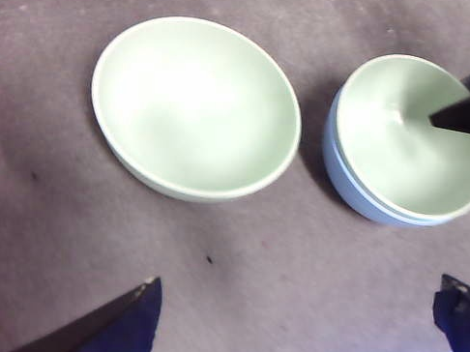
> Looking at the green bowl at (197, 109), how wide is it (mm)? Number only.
137
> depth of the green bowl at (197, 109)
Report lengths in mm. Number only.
344
